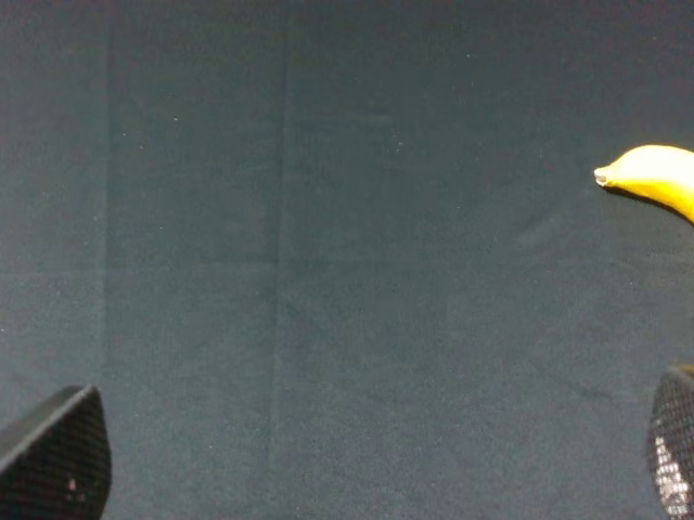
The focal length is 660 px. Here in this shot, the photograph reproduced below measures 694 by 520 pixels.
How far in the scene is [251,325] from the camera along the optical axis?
384 millimetres

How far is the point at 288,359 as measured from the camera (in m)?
0.373

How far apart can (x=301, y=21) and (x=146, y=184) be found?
19.1 centimetres

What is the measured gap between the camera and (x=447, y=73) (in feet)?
1.638

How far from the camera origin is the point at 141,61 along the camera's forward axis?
1.631 feet

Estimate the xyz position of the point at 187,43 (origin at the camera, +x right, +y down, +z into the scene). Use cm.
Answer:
(-12.2, -16.3, 50.8)

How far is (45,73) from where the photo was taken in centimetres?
48.8

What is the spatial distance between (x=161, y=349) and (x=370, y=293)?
125 millimetres

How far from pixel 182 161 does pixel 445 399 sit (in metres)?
0.233

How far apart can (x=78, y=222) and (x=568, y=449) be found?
0.318 m

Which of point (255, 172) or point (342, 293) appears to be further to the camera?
point (255, 172)

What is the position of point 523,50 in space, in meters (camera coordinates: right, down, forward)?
(0.137, -0.160, 0.513)

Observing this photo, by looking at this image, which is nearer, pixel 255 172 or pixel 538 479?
pixel 538 479

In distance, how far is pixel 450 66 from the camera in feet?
1.650

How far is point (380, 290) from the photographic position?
0.398m

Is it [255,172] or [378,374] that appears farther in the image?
[255,172]

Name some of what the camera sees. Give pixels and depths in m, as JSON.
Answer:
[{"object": "banana", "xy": [656, 179], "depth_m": 0.423}]

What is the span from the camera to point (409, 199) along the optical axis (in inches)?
17.14
